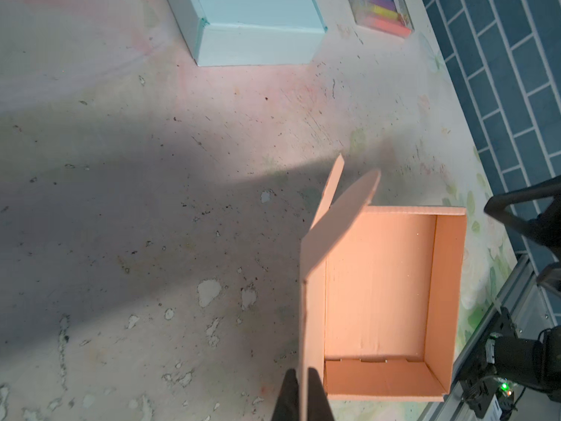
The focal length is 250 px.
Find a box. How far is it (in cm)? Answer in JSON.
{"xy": [239, 28], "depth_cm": 22.6}
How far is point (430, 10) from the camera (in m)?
0.602
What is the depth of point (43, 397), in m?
0.151
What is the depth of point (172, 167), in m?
0.214
